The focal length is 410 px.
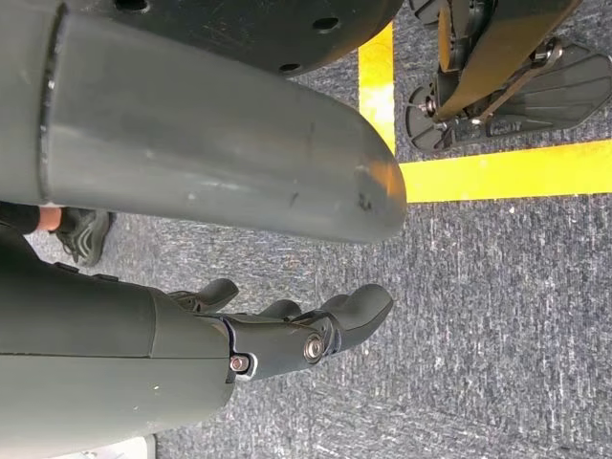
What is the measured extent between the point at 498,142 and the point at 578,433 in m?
0.36

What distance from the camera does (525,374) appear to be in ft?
1.76

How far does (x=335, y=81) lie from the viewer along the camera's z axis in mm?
679

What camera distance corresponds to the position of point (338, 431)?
691 mm

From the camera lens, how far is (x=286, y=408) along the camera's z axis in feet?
2.46

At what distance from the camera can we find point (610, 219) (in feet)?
1.59

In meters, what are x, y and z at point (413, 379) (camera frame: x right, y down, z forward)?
(0.158, 0.222, 0.618)

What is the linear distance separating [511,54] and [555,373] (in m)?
0.40

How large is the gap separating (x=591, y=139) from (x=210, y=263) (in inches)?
26.03

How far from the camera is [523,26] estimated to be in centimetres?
26.9

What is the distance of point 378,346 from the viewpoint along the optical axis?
0.65m

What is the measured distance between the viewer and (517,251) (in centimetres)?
54.0

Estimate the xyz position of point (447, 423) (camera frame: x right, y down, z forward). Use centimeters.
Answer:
(19.9, 27.5, 59.2)

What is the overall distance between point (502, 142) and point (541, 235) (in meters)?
0.13

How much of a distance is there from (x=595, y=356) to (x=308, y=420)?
0.44 metres

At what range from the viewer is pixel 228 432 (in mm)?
832

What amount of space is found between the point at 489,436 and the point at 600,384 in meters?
0.15

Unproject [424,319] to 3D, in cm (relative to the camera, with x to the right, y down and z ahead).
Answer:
(17.0, 13.2, 60.9)
